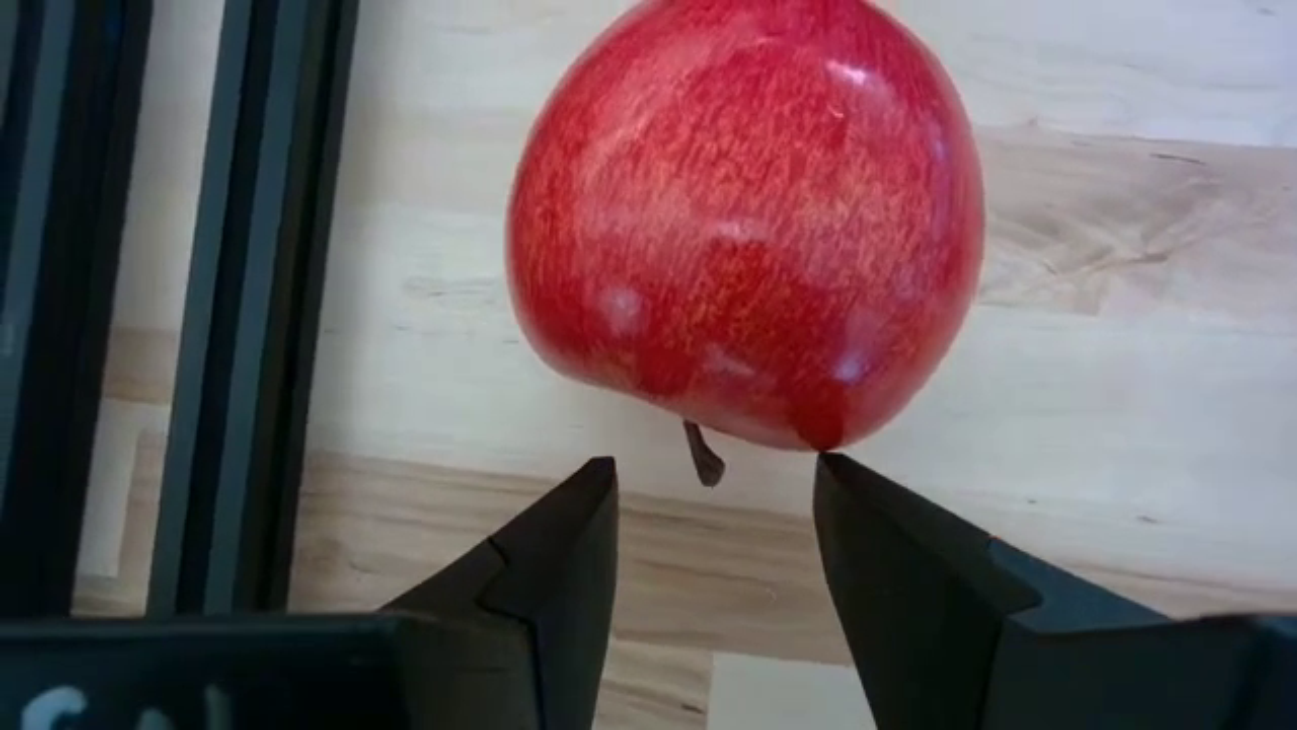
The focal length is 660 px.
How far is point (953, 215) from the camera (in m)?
0.091
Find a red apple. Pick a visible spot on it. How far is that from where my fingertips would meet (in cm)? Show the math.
Where the fingertips would meet: pixel (715, 486), depth ≈ 11.0 cm
Red apple: pixel (744, 213), depth ≈ 8.4 cm
Ahead = object depth − fingertip depth = 8.4 − 11.0 = -2.6 cm
Right of the fingertips ≈ 0.1 cm
Down from the fingertips ≈ -3.9 cm
Straight-line distance = √(ahead² + right² + down²) = √((-2.6)² + 0.1² + (-3.9)²) = 4.7 cm
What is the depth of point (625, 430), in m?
0.161
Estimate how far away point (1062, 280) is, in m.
0.156
